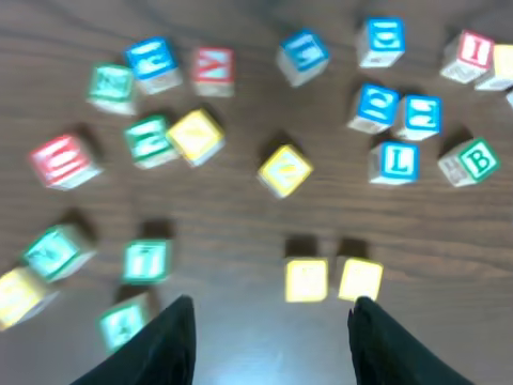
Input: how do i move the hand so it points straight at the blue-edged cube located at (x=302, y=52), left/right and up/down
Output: right 2.7 cm, up 5.0 cm
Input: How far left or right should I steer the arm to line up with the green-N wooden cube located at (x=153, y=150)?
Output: left 9.0 cm
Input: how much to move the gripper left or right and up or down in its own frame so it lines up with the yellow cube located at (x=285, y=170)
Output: right 1.2 cm, down 3.4 cm
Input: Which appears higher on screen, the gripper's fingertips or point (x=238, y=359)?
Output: the gripper's fingertips
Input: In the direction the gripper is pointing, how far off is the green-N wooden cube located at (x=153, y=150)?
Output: 18.4 cm
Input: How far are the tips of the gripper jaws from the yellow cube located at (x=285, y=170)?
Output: 18.9 cm
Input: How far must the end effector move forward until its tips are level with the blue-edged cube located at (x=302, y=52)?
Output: 23.9 cm
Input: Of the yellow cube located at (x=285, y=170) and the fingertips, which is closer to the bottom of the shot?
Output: the fingertips
